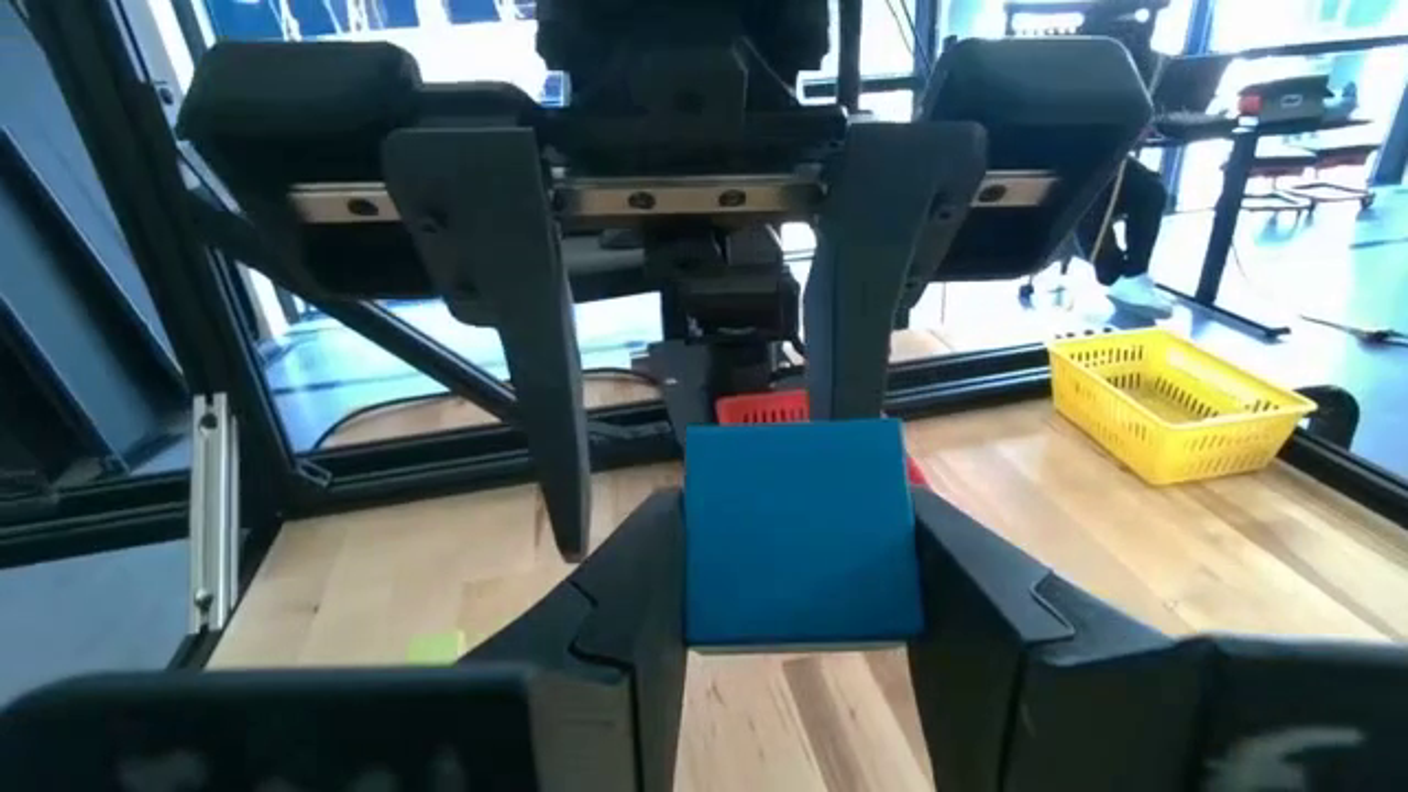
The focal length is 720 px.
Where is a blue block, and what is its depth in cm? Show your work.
Location: (799, 509)
Edge pixels: (796, 423), (805, 645)
Span in the image = √((805 − 796)² + (645 − 423)²) = 222 px
Physical span ≈ 2.9 cm
Distance from the camera = focal length × physical span ÷ span in the image = 720 × 2.9 ÷ 222 = 9.4 cm
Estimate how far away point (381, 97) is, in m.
0.145
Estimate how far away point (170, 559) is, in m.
0.486
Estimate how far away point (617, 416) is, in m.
0.603
